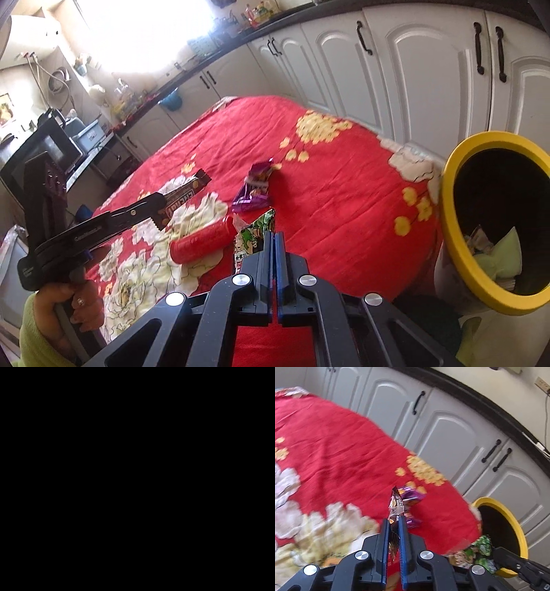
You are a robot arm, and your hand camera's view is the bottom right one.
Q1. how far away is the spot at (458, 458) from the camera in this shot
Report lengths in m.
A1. about 0.74 m

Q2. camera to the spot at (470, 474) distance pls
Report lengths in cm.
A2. about 74 cm

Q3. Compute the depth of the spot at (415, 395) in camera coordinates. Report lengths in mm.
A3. about 727 mm

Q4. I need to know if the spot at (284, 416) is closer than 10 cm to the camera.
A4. no

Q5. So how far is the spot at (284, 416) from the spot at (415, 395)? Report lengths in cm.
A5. about 60 cm

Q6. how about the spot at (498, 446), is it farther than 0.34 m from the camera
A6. yes

